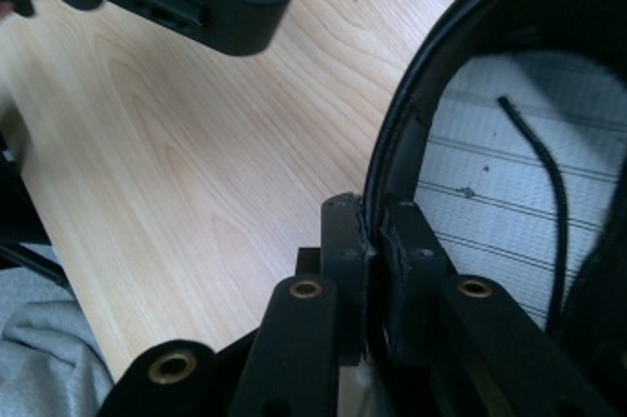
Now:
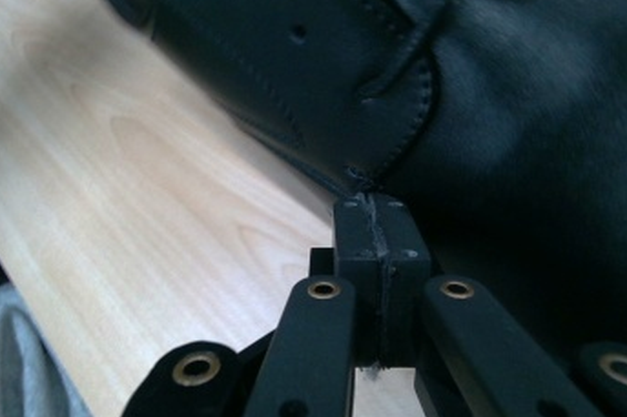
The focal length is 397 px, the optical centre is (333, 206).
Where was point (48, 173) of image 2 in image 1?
[134, 239]
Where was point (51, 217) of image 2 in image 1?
[137, 291]
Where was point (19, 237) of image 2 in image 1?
[100, 292]
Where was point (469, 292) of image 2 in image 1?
on the gripper
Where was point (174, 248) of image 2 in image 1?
hidden
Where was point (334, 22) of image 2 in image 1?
out of view
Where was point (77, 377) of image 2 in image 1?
out of view
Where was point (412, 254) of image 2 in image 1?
on the gripper
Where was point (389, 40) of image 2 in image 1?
out of view
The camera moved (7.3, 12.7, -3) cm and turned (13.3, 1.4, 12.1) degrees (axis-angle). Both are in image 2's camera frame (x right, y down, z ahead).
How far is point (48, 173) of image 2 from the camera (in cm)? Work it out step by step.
Match in image 1: (134, 239)
Lens distortion: small
Without the rotation = (134, 239) rotated by (-13.3, -1.4, -12.1) degrees = (131, 382)
Shift in y = 382 - 173 = 209 px
Pixels from centre = 382 - 206 = 176 px
Depth = (focal length * move down - pixels from centre * move ahead) / shift = (397 * 12.7 - 176 * (-3)) / 209 = (5041.9 - (-528)) / 209 = 5569.9 / 209 = 26.7 cm
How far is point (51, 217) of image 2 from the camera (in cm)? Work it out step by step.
Match in image 1: (137, 291)
Lens distortion: small
Without the rotation = (137, 291) rotated by (-13.3, -1.4, -12.1) degrees = (140, 442)
Shift in y = 442 - 217 = 225 px
Pixels from centre = 442 - 206 = 236 px
Depth = (focal length * move down - pixels from centre * move ahead) / shift = (397 * 12.7 - 236 * (-3)) / 225 = (5041.9 - (-708)) / 225 = 5749.9 / 225 = 25.6 cm
